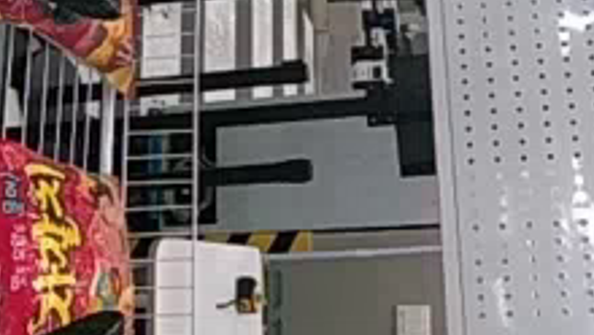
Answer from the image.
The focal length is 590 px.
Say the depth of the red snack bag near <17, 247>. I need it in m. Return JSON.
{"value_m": 0.416}

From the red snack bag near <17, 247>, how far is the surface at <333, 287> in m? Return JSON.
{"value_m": 1.858}

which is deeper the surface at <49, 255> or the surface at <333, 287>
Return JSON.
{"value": "surface at <333, 287>"}

